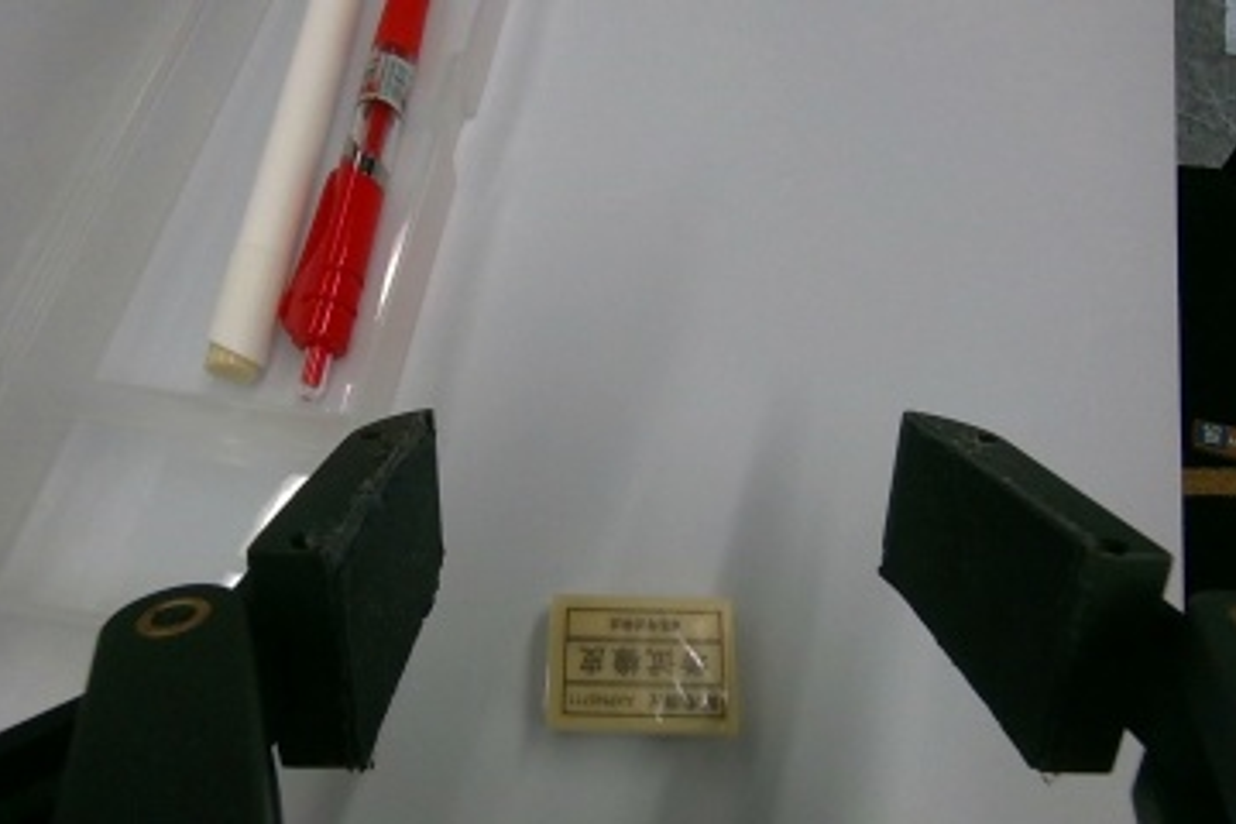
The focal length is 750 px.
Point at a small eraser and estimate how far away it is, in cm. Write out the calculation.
Location: (643, 650)
Edge pixels: (551, 664), (736, 664)
Size in the image = 736 - 551 = 185 px
Actual size ~ 3.1 cm
Distance = focal length * actual size / size in the image = 750 * 3.1 / 185 = 12.6 cm
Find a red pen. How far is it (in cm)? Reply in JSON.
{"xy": [321, 300], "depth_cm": 16.2}
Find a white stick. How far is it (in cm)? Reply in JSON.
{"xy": [245, 317], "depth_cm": 15.9}
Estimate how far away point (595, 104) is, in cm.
19.7
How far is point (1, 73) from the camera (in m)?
0.20
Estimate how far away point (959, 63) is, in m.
0.20
